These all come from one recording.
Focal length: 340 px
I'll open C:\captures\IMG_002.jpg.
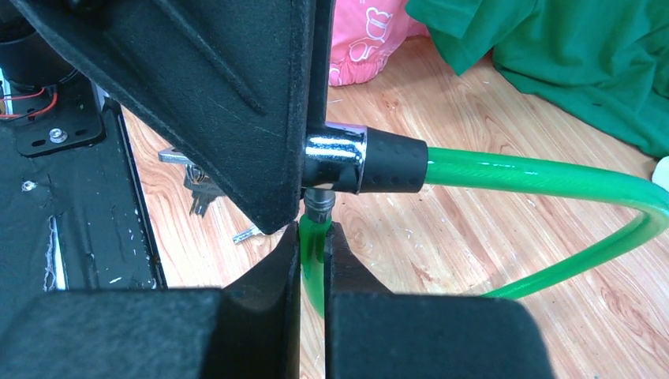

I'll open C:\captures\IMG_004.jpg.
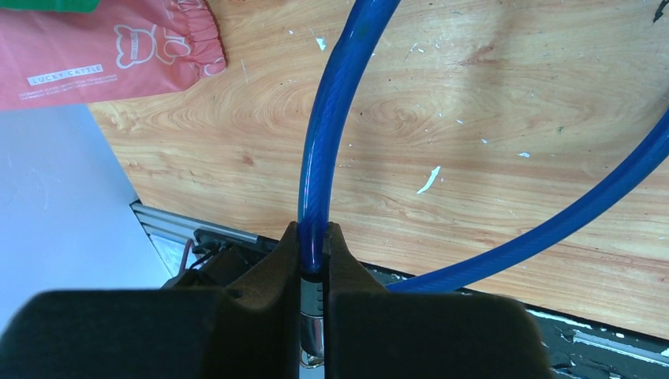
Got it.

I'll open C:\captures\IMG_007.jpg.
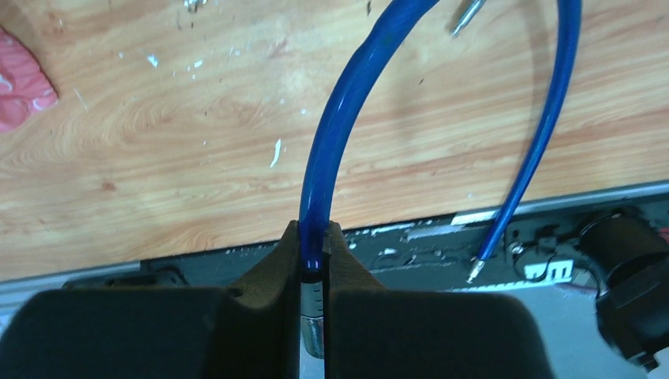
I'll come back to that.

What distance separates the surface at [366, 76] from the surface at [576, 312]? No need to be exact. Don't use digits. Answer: four hundred eighty-five millimetres
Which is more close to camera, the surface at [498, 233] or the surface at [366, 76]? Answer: the surface at [366, 76]
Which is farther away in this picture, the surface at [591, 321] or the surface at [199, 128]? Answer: the surface at [591, 321]
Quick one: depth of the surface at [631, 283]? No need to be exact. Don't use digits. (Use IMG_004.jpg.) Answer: two hundred twenty-seven millimetres
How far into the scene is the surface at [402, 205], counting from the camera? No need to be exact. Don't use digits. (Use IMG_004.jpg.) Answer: two hundred ninety-nine millimetres
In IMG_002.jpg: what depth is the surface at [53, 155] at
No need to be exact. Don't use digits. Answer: three hundred ten millimetres
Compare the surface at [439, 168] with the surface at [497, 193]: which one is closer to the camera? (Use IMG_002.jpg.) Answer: the surface at [439, 168]
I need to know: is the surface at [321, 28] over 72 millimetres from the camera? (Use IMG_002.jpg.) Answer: yes
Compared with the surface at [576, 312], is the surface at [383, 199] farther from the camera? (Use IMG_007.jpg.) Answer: no
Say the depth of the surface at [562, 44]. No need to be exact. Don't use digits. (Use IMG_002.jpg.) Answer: three hundred seventy-seven millimetres
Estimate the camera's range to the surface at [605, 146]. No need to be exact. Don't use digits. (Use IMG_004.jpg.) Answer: one hundred ninety-five millimetres
